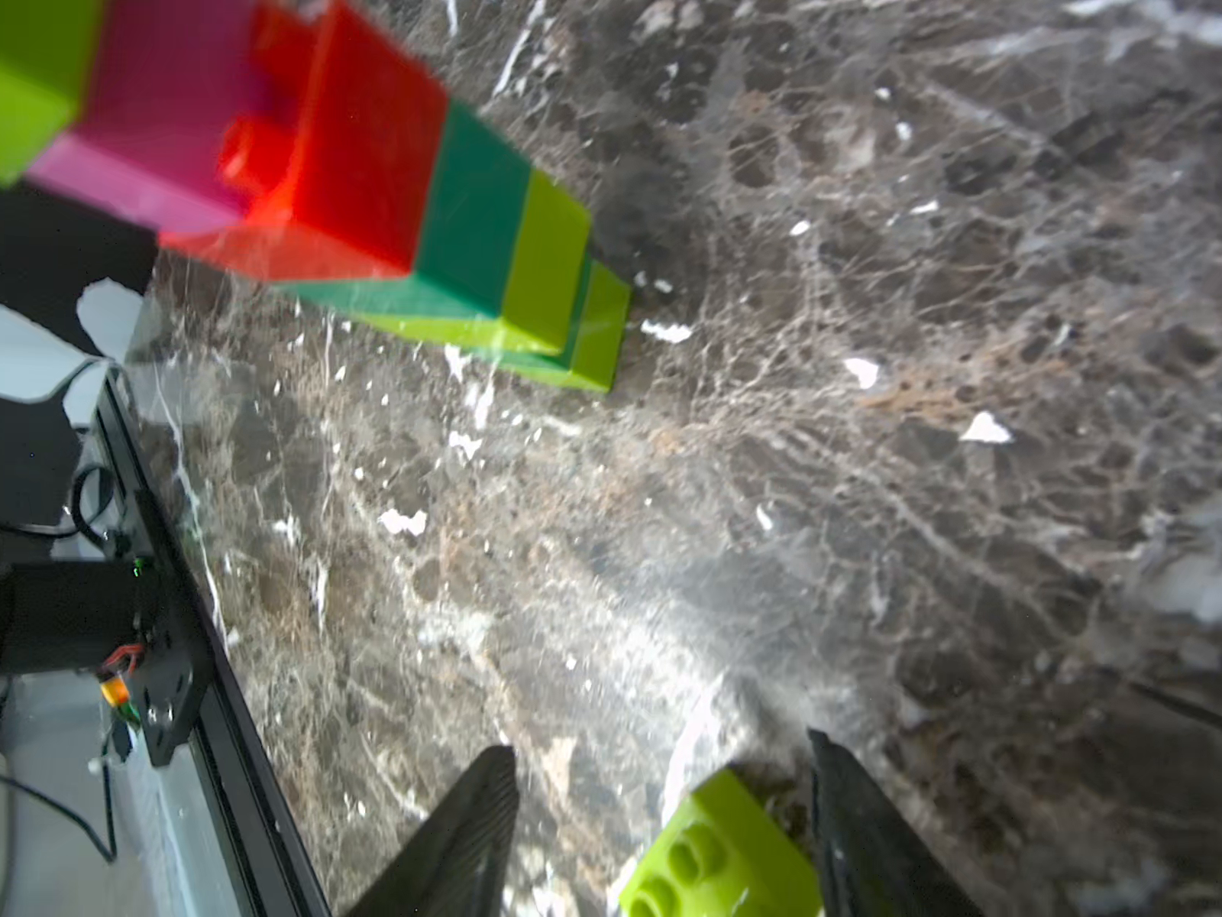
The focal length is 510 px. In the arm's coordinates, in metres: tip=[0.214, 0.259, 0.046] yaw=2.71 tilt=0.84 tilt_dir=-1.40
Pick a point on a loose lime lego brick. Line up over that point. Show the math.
Loose lime lego brick: at (721, 861)
Going straight down, the gripper lands at: (741, 721)
Error right in the picture ≈ 0.003 m
Error up in the picture ≈ -0.022 m
Picture right, in the arm's axes = (cos(yaw), sin(yaw)) = (cos(2.71), sin(2.71)) = (-0.908, 0.418)
Picture up, in the arm's axes = (-sin(yaw), cos(yaw)) = (-0.418, -0.908)
Move = error right × picture right + error up × picture up = 0.003 × (-0.908, 0.418) + (-0.022) × (-0.418, -0.908) = (0.006, 0.021) m
Target = tip + move = (0.214, 0.259) + (0.006, 0.021) = (0.220, 0.280) m
Distance to move = √(0.006² + 0.021²) = 0.022 m
Lined up to begin with (within 0.02 m)? 0.022 ≥ 0.02, so no
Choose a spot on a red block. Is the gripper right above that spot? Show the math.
Red block: at (375, 183)
Going straight down, the gripper lands at: (741, 721)
Error right in the picture ≈ -0.022 m
Error up in the picture ≈ 0.088 m
Picture right, in the arm's axes = (cos(yaw), sin(yaw)) = (cos(2.71), sin(2.71)) = (-0.908, 0.418)
Picture up, in the arm's axes = (-sin(yaw), cos(yaw)) = (-0.418, -0.908)
Move = error right × picture right + error up × picture up = -0.022 × (-0.908, 0.418) + 0.088 × (-0.418, -0.908) = (-0.017, -0.089) m
Target = tip + move = (0.214, 0.259) + (-0.017, -0.089) = (0.197, 0.170) m
Distance to move = √((-0.017)² + (-0.089)²) = 0.091 m
Lined up (within 0.02 m)? 0.091 ≥ 0.02, so no
